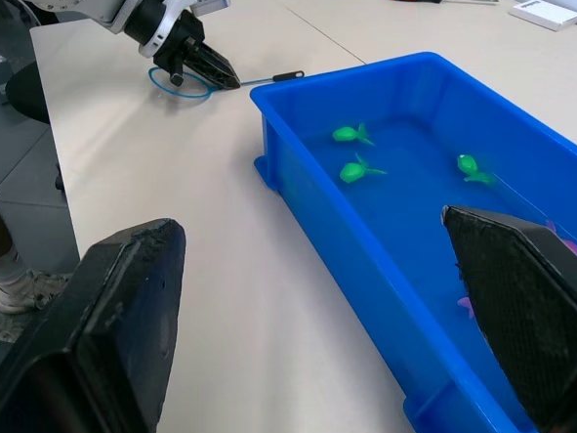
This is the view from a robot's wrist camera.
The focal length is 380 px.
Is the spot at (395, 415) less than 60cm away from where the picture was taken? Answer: yes
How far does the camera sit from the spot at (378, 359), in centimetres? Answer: 25.4cm
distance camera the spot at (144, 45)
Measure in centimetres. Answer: 42.4cm
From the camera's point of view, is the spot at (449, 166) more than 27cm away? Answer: yes
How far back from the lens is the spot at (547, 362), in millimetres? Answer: 64mm
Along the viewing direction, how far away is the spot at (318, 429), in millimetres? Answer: 225mm
